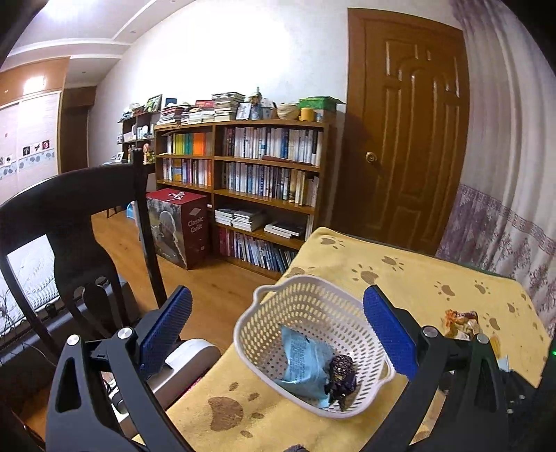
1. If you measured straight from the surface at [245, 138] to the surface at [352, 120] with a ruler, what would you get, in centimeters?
74.0 cm.
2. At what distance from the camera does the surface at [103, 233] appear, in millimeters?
1929 mm.
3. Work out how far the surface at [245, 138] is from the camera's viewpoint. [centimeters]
139.3 cm.
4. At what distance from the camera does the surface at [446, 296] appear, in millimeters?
355 mm.
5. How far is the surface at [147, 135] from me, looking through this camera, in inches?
76.7 in.
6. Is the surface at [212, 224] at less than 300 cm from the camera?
Yes.
